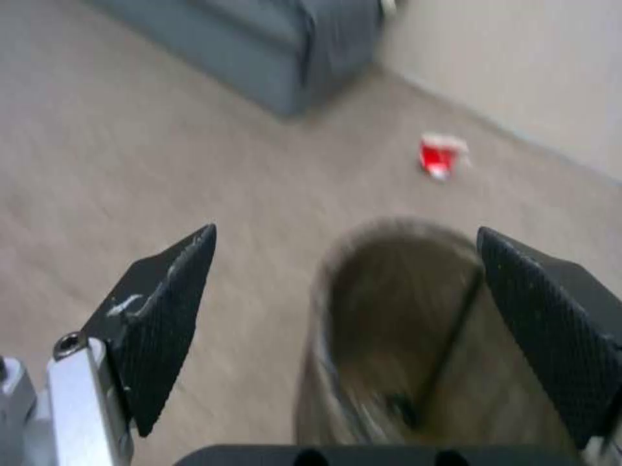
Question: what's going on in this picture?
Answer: a gripper is held over an open brownish bin on a beige floor, with a small red and white item lying near the wall and a grey piece of furniture in the background.

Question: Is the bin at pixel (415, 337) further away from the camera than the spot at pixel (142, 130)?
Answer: No

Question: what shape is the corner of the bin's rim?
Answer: it's rounded.

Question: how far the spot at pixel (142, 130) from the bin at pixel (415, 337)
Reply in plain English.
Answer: They're about 27.2 inches apart.

